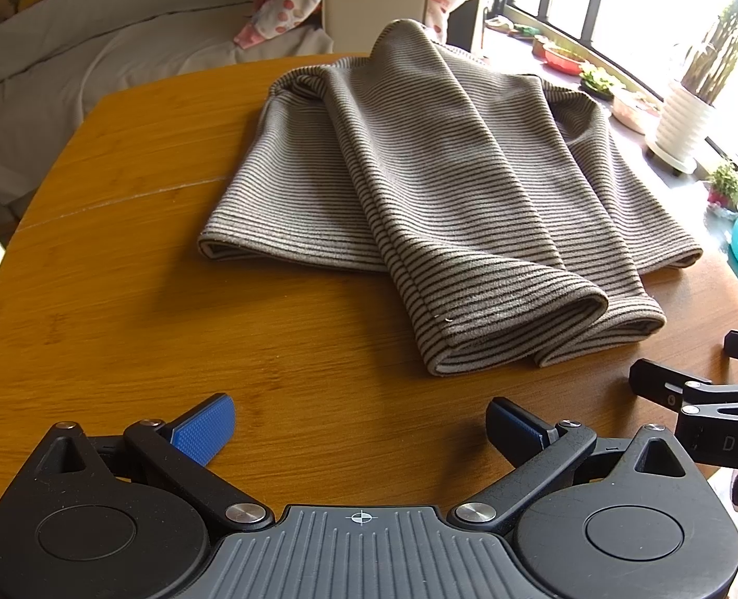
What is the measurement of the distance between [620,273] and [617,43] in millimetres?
2976

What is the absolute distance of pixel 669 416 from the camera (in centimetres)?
15.5

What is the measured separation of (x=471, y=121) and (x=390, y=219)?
116mm

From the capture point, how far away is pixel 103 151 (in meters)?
0.28

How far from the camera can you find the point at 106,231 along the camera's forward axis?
0.699 ft

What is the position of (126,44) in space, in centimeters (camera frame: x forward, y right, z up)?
(75.1, -66.5, 71.4)

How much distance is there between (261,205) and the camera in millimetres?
209

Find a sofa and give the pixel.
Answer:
[71,82]

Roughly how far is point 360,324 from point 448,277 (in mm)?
46

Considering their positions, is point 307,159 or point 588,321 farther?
point 307,159

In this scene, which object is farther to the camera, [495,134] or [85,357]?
[495,134]

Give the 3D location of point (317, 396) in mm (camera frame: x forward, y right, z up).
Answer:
(157, -21, -40)

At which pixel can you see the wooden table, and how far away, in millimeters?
(114, 295), 182 millimeters

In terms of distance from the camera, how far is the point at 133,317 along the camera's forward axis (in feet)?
0.57

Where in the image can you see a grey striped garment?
(441, 191)

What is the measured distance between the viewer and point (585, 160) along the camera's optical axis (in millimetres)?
256

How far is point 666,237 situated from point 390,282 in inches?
8.33

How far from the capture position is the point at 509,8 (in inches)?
110.06

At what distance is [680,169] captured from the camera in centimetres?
137.2

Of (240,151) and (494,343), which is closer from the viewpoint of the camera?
(494,343)
